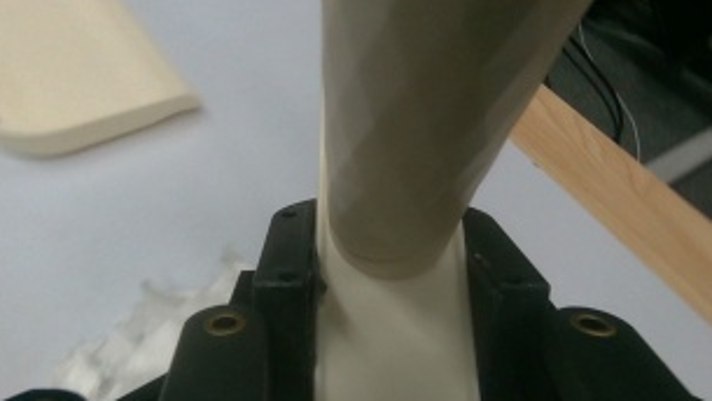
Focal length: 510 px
<question>Guess how far the surface at [626, 164] is from the lens. Tell me briefly.</question>
<answer>Estimated at 35.4 centimeters.</answer>
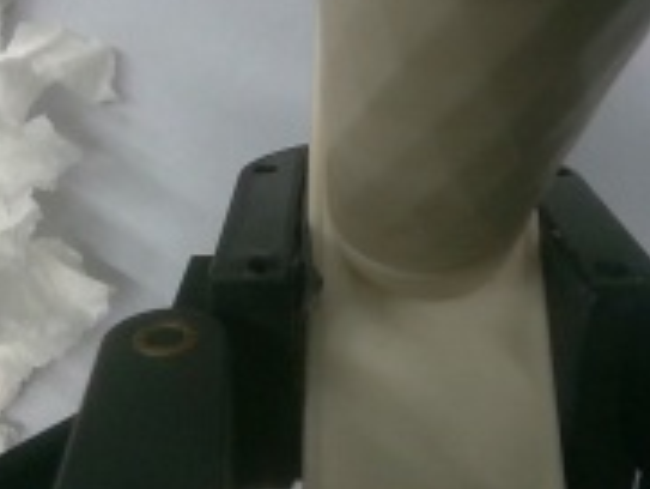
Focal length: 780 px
<question>Guess how far the surface at [278, 170] is from the lens. Tell me briefly.</question>
<answer>Estimated at 10.6 centimeters.</answer>
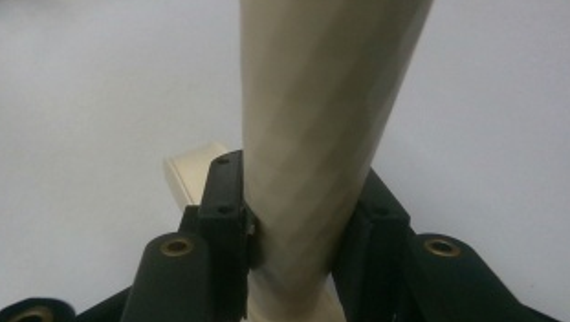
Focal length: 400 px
<question>Guess how far the surface at [473, 105] is from the lens. Tell me briefly.</question>
<answer>Estimated at 27.5 centimeters.</answer>
